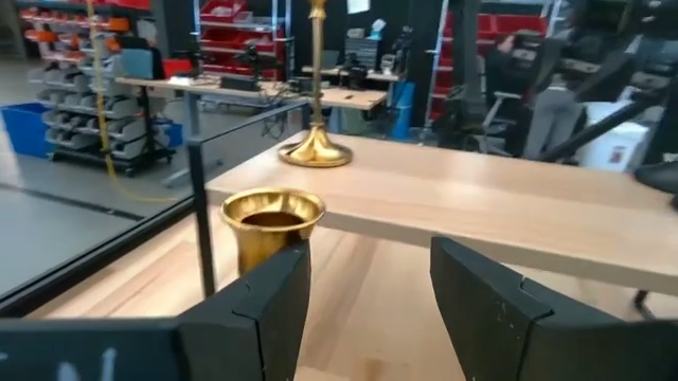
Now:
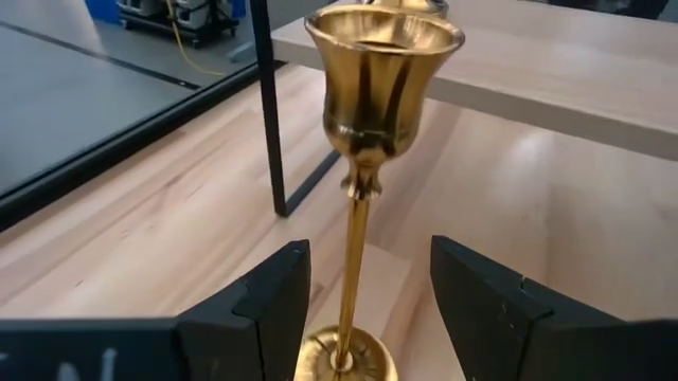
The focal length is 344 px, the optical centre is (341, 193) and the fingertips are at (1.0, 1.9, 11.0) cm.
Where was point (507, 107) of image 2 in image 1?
[413, 237]
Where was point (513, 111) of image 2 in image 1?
[418, 240]
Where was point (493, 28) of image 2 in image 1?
[395, 171]
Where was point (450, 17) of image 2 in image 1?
[357, 161]
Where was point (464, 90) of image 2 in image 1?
[375, 225]
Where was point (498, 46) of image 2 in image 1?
[399, 186]
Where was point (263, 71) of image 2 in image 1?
[197, 208]
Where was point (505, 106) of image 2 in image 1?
[411, 236]
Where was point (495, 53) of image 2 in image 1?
[396, 192]
